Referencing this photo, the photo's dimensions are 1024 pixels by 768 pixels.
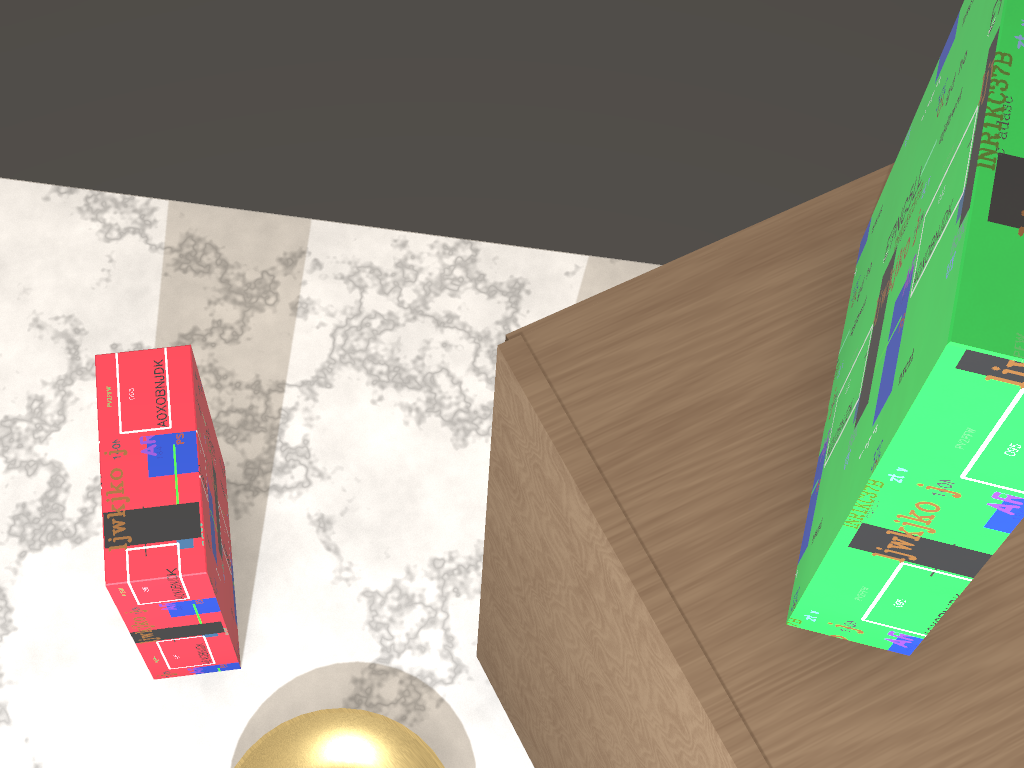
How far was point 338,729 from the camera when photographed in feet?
4.08

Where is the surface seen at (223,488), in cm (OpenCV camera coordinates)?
(-21.2, 7.7, 130.6)

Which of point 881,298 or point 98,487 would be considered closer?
point 881,298

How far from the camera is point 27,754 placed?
124.9 cm

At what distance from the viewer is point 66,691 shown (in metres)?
1.27

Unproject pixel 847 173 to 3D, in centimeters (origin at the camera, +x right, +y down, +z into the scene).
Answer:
(44.0, -27.6, 233.7)

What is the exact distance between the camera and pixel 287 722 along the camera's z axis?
4.041ft

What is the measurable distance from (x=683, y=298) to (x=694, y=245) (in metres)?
1.44

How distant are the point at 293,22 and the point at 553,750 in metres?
1.48

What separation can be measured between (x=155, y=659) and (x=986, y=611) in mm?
643

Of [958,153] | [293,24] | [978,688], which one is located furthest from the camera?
[293,24]

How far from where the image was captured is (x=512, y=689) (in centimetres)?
120.6

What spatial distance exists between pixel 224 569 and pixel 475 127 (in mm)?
1218

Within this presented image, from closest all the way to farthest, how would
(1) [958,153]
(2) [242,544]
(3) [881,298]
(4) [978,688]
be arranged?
1. (1) [958,153]
2. (3) [881,298]
3. (4) [978,688]
4. (2) [242,544]

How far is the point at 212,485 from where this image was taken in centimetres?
120.8

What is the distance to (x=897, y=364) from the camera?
2.075 feet

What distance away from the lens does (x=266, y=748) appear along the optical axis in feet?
4.04

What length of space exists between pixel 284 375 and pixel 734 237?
59.1 centimetres

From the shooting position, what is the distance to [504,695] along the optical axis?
49.11 inches

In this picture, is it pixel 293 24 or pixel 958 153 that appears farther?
pixel 293 24

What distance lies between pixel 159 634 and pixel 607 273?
0.47 metres

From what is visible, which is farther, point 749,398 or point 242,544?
point 242,544

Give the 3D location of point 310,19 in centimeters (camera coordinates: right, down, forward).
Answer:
(-27.3, -49.3, 241.1)
